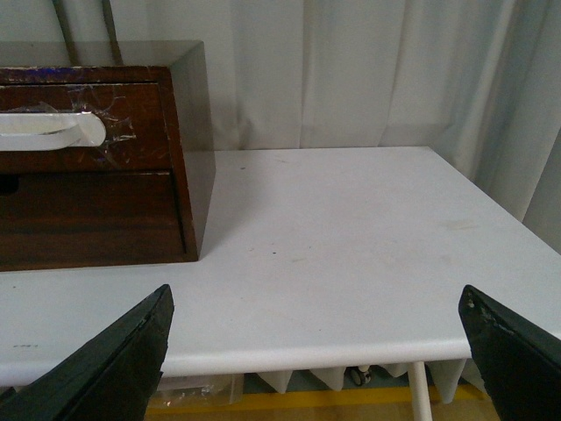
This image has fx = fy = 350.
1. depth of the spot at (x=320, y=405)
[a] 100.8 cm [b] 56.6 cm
a
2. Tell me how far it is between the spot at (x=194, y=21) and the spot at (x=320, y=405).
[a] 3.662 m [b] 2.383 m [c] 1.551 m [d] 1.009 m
d
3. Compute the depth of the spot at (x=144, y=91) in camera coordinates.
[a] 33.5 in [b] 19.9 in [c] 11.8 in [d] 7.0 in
c
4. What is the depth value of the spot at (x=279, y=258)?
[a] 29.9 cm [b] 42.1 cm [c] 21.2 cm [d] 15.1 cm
b
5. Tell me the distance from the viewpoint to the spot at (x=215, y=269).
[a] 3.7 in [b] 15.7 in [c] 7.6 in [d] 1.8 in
b
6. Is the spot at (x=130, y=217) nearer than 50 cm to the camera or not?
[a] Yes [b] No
a
